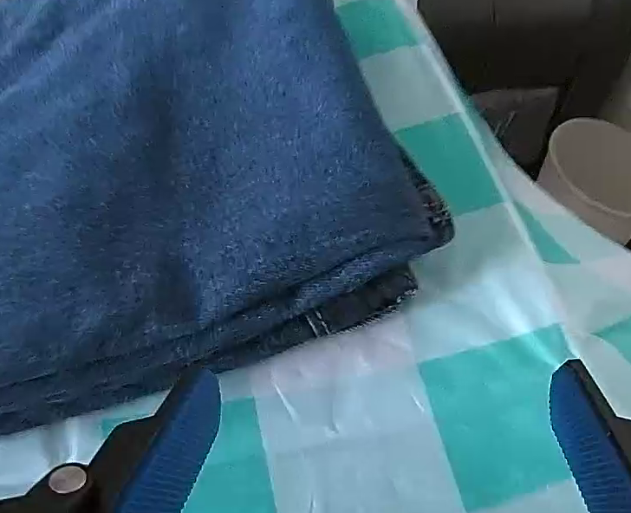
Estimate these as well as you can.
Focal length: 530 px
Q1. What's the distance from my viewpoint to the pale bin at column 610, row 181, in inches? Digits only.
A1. 34.0

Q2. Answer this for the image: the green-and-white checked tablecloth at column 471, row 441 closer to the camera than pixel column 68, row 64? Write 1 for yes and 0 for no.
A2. 1

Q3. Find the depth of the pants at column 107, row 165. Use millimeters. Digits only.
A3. 198

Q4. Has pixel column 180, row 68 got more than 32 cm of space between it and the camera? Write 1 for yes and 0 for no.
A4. 0

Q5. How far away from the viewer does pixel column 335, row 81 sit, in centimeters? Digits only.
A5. 20.4

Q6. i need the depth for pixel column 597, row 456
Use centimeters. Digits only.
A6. 8.3

